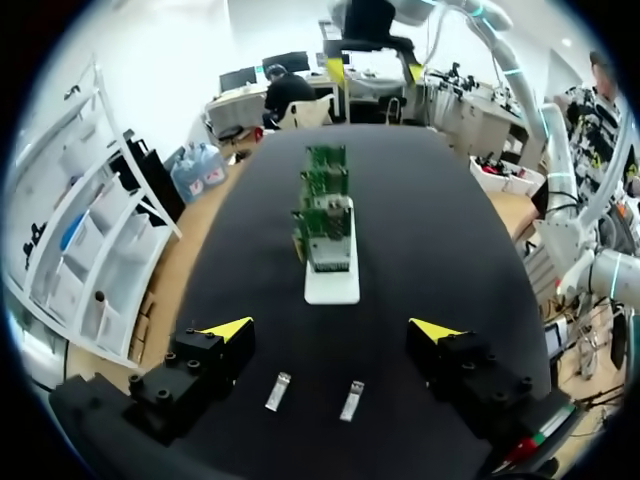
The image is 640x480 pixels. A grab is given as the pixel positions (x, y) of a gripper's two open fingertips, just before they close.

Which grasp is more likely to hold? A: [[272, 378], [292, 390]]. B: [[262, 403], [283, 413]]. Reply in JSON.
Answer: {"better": "A", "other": "slips"}

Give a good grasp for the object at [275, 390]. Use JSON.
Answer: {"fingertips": [[266, 385], [291, 397]]}

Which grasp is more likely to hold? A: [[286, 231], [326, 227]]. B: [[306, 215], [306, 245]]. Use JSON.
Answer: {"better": "B", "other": "finger_hits_object"}

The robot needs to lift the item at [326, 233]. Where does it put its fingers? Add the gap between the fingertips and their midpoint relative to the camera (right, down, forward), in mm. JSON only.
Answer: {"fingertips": [[282, 224], [362, 223]], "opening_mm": 86, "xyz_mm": [-9, -22, 222]}

